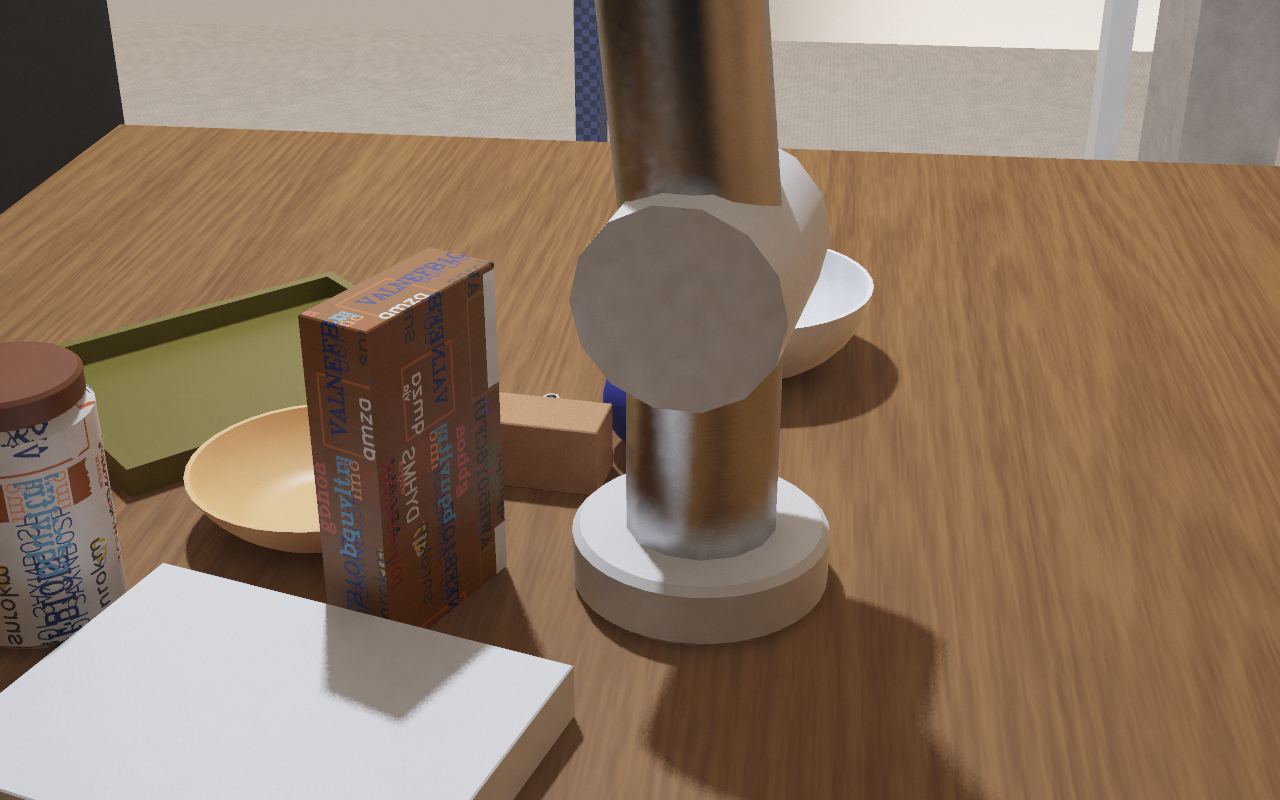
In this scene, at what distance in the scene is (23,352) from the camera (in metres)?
0.801

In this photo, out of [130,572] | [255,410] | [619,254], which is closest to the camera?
[619,254]

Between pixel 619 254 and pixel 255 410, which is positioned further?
pixel 255 410

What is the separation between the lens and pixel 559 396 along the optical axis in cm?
106.2

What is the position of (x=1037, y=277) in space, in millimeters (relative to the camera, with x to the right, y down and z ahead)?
(301, -93, 1242)

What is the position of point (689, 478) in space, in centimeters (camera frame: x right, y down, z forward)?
(2.4, 3.8, 80.2)

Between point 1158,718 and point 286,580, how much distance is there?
0.444 m

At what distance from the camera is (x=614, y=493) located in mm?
881

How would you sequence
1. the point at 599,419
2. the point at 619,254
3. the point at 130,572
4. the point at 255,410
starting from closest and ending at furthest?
the point at 619,254
the point at 130,572
the point at 599,419
the point at 255,410

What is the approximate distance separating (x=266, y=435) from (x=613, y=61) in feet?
1.160

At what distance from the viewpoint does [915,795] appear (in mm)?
716

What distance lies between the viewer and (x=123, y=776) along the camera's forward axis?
68.2 centimetres

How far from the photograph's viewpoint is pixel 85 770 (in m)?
0.686

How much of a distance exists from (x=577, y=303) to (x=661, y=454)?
9.3 centimetres

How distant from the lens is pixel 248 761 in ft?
2.267

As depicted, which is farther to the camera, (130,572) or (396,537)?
(130,572)

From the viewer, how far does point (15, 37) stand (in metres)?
1.373

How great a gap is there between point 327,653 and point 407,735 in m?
0.075

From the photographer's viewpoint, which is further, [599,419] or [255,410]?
[255,410]

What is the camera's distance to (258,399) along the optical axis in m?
1.052

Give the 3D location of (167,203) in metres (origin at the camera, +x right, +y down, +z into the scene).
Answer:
(-0.399, -0.166, 1.387)

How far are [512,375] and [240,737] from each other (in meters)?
0.426

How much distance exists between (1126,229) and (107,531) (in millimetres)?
863
